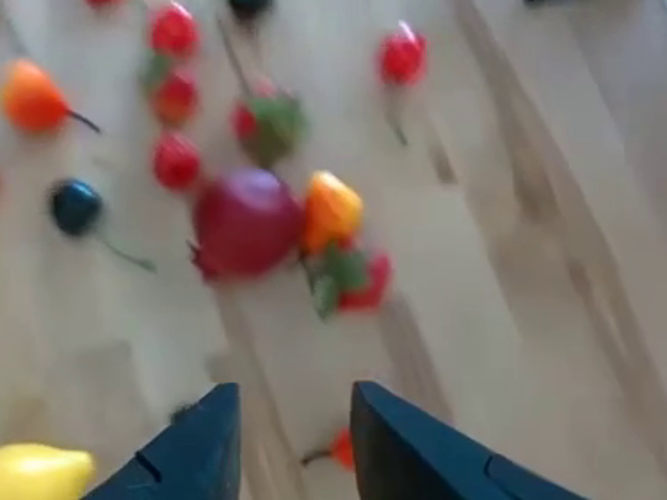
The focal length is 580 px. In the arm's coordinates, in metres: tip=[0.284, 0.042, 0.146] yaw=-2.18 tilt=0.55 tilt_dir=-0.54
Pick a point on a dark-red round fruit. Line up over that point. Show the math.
Dark-red round fruit: at (246, 223)
Going straight down, the gripper lands at: (289, 421)
Error right in the image ~ -0.018 m
Error up in the image ~ 0.080 m
Image right, in the arm's axes = (cos(yaw), sin(yaw)) = (cos(-2.18), sin(-2.18)) = (-0.572, -0.820)
Image up, in the arm's axes = (-sin(yaw), cos(yaw)) = (0.820, -0.572)
Move = error right * image right + error up * image up = -0.018 * (-0.572, -0.820) + 0.080 * (0.820, -0.572) = (0.076, -0.031) m
Target = tip + move = (0.284, 0.042) + (0.076, -0.031) = (0.360, 0.011) m
Length of the move = sqrt(0.076**2 + (-0.031)**2) = 0.082 m
Already lined up (within 0.02 m)? 0.082 >= 0.02, so no
